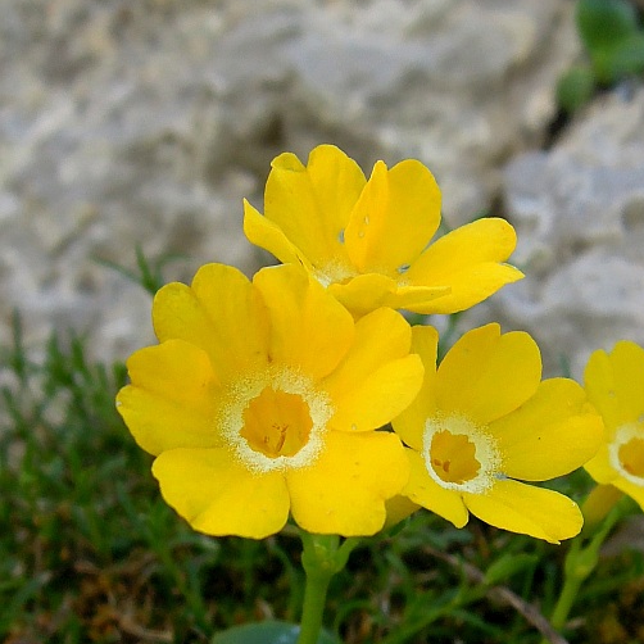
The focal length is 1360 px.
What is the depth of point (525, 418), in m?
0.11
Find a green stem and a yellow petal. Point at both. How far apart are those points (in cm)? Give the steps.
Green stem: at (309, 622), depth ≈ 11.2 cm
Yellow petal: at (221, 493), depth ≈ 9.9 cm
Difference across the image ≈ 1.3 cm
Depth difference = 11.2 - 9.9 = 1.3 cm
Straight-line distance = √(difference across the image² + depth difference²) = √(1.3² + 1.3²) = 1.8 cm
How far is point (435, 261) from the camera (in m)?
0.11
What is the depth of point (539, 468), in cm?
11.0
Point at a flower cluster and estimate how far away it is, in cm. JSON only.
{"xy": [385, 393], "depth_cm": 9.9}
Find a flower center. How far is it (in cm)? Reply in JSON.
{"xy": [275, 421], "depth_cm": 10.7}
